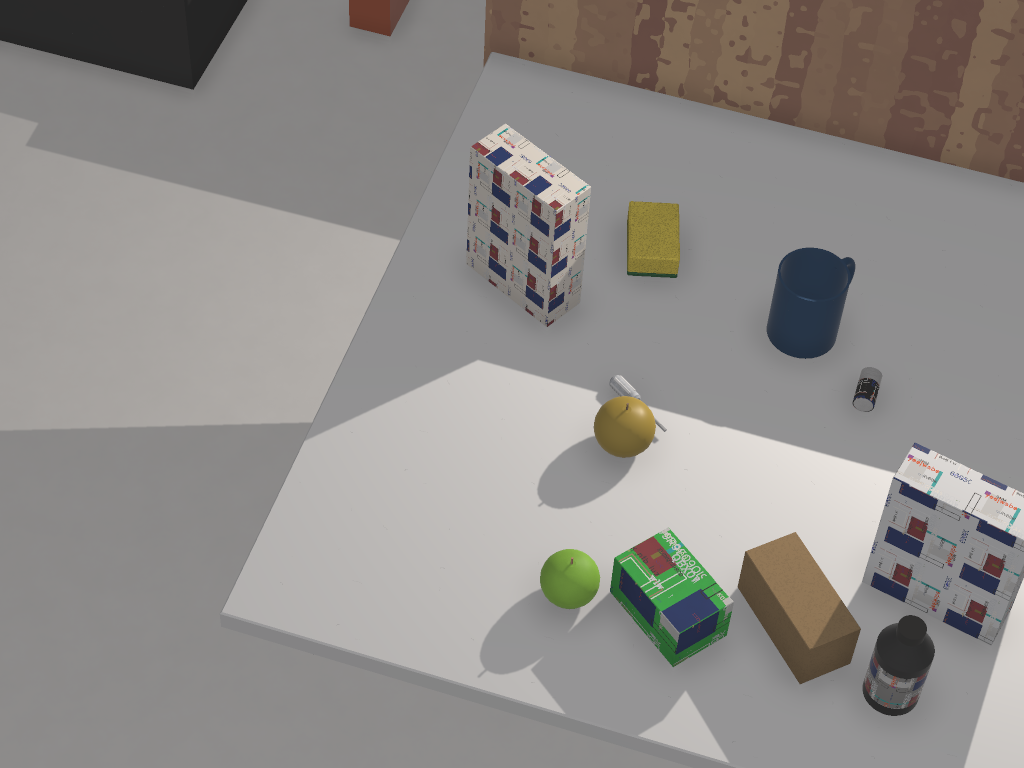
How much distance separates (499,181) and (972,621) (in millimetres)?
739

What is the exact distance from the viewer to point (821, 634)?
2271 millimetres

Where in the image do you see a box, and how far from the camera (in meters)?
[671,596], 2.298 meters

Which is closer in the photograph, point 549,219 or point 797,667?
point 797,667

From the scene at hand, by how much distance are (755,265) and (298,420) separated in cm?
112.3

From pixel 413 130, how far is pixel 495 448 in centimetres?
162.7

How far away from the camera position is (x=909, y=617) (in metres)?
2.22

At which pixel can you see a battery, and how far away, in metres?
(867, 389), 2.544 metres

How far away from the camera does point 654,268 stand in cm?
266.5

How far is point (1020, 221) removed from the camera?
9.066 feet

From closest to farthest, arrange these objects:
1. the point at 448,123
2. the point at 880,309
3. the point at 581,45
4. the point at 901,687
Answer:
the point at 901,687 → the point at 880,309 → the point at 581,45 → the point at 448,123

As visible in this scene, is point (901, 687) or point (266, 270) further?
point (266, 270)

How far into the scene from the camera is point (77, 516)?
3.44 meters

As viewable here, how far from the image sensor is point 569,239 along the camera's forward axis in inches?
99.38

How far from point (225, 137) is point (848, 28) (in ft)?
5.26

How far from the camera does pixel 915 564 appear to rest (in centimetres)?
232.8

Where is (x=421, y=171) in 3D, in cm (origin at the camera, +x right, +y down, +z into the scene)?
(-16.7, -39.2, 395.4)

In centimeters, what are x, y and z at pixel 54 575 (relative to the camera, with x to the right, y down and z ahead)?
(-71.9, 30.1, 336.7)

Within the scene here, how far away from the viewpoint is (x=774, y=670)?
2325 millimetres
